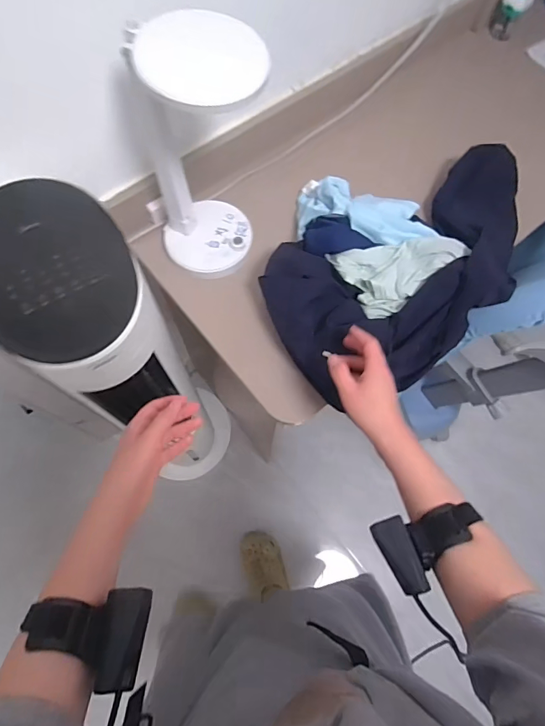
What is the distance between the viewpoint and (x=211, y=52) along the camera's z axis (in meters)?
0.42

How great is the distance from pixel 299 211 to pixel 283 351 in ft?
0.81

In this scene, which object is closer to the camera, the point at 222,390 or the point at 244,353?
the point at 244,353

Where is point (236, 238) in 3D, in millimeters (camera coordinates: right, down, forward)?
(-59, -210, 699)

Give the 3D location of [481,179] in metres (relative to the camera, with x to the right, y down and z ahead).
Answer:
(0.373, -0.330, 0.744)

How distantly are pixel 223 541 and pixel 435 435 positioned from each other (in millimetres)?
768

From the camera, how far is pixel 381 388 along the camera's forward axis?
0.49 meters

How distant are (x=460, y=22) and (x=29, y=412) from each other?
147.3 cm

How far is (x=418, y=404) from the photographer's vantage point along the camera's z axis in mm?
1366

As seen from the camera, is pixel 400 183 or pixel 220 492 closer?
pixel 400 183

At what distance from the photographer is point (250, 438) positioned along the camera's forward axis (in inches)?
55.79

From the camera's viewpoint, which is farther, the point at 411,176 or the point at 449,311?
the point at 411,176

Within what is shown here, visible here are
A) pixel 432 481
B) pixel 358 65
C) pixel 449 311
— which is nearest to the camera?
pixel 432 481

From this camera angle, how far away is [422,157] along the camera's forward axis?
1182mm

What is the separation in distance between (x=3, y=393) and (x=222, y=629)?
2.947 ft

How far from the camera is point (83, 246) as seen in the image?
500mm

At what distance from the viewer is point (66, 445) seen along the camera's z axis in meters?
1.23

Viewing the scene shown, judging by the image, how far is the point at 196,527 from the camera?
137.6 cm

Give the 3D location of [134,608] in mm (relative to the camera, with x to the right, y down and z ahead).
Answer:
(-113, 201, 363)

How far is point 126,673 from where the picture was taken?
346mm

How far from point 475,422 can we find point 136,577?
3.840 feet

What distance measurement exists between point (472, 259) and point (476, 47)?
71.2cm

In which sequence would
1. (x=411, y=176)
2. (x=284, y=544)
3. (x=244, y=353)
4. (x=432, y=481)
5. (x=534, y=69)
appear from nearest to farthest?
(x=432, y=481)
(x=244, y=353)
(x=534, y=69)
(x=411, y=176)
(x=284, y=544)
